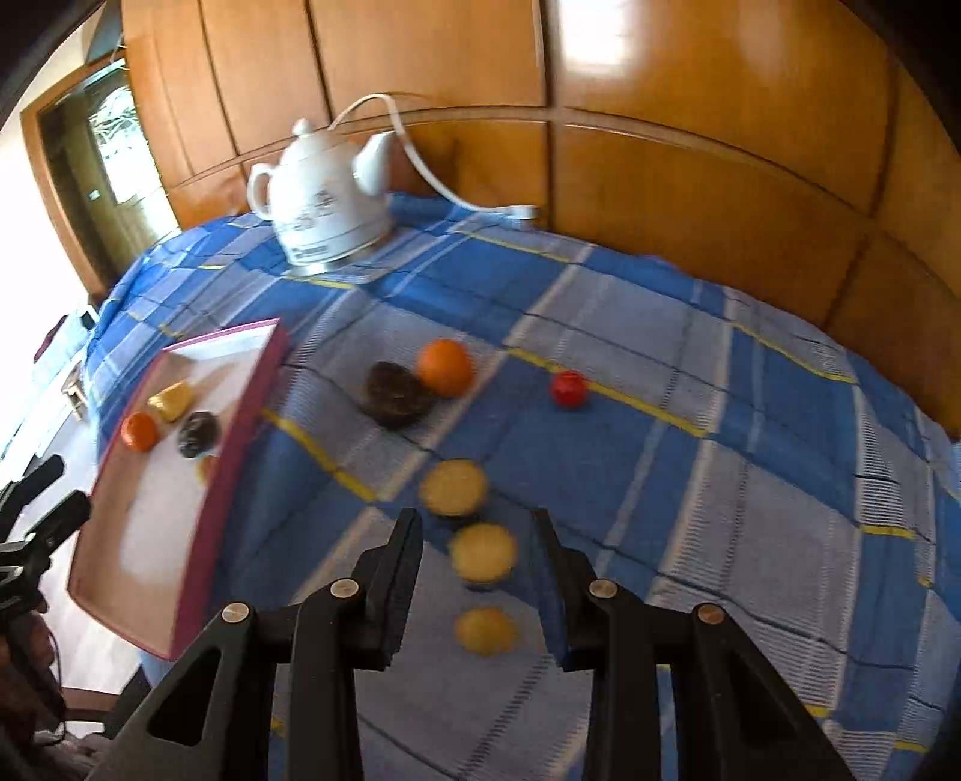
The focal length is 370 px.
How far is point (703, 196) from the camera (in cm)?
29.0
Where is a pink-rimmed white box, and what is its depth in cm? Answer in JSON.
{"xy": [168, 505], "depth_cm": 22.1}
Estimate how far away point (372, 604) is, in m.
0.073
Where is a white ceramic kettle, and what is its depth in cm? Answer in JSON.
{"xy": [325, 188], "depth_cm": 32.8}
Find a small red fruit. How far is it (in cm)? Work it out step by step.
Position in the image: (569, 388)
Opposite edges: (569, 370), (569, 408)
Size in pixels = 408 - 370 = 38 px
Actual size: about 2.6 cm
Distance = focal length * actual size / size in pixels = 370 * 2.6 / 38 = 25.3 cm
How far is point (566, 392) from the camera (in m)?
0.245
